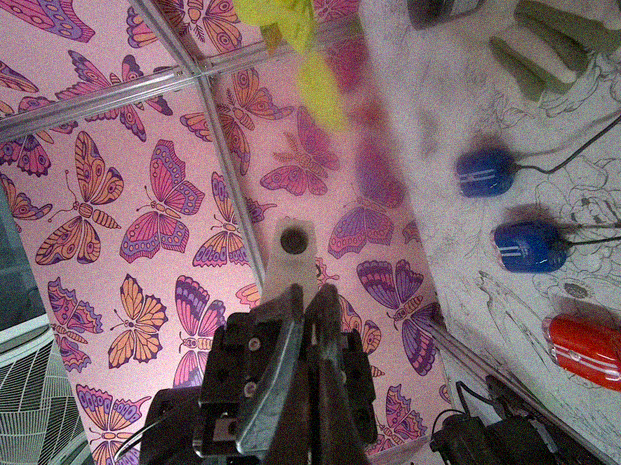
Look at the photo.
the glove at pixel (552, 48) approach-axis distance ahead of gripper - 192 mm.
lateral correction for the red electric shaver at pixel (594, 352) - Right.
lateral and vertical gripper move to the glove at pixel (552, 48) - Right by 194 mm, up by 115 mm.
